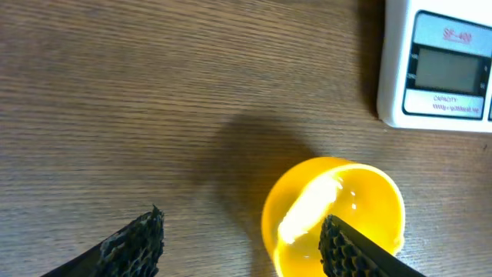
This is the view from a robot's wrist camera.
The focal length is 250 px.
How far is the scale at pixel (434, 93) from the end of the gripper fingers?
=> Roughly 13.4 cm.
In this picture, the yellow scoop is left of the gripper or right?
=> My answer: right.
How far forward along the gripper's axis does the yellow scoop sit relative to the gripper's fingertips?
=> Roughly 3.3 cm.
